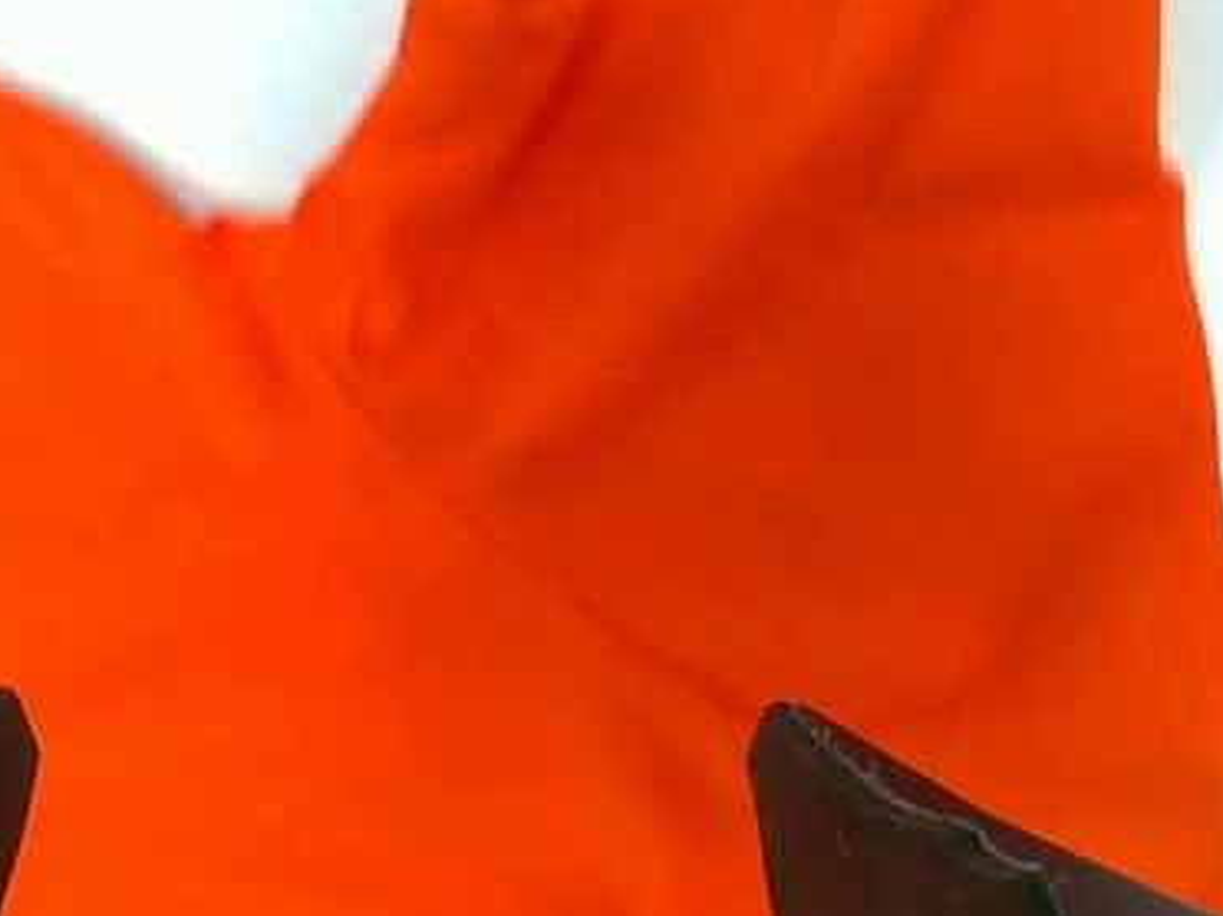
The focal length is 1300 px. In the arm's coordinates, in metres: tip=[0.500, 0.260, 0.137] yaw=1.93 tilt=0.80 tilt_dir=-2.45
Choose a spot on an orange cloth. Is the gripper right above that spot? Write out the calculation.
Orange cloth: pixel (716, 354)
Where the gripper would land: (583, 600)
Gap right in the picture: about 0.024 m
Gap up in the picture: about 0.047 m
Picture right, in the arm's axes = (cos(yaw), sin(yaw)) = (cos(1.93), sin(1.93)) = (-0.352, 0.936)
Picture up, in the arm's axes = (-sin(yaw), cos(yaw)) = (-0.936, -0.352)
Move = gap right * picture right + gap up * picture up = 0.024 * (-0.352, 0.936) + 0.047 * (-0.936, -0.352) = (-0.052, 0.006) m
Target = tip + move = (0.500, 0.260) + (-0.052, 0.006) = (0.448, 0.266) m
Length of the move = sqrt((-0.052)^2 + 0.006^2) = 0.052 m
Lined up (within 0.02 m)? 0.052 >= 0.02, so no
